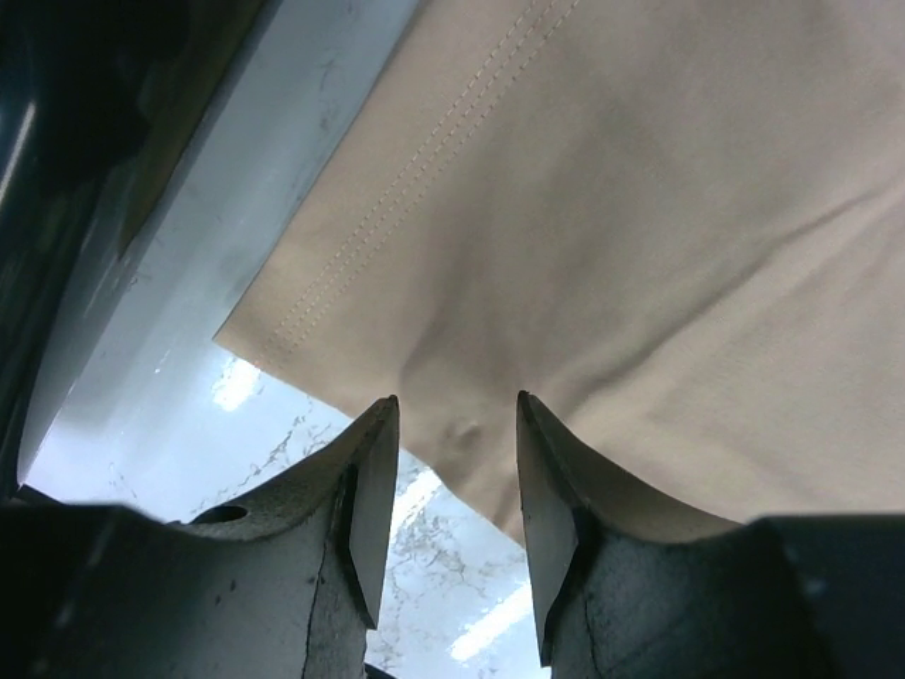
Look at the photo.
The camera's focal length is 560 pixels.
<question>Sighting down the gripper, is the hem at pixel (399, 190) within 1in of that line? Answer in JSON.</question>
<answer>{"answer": false}</answer>
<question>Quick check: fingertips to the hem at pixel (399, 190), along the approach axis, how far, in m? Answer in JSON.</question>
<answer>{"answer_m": 0.036}</answer>
